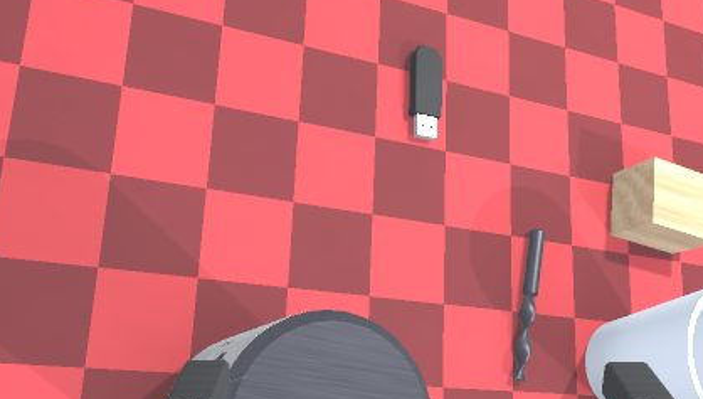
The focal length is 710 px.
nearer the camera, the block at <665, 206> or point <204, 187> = point <204, 187>
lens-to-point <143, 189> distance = 32.7 cm
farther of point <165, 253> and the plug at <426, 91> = the plug at <426, 91>
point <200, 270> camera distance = 32.7 cm
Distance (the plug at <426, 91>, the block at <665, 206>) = 15.2 cm
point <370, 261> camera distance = 36.1 cm
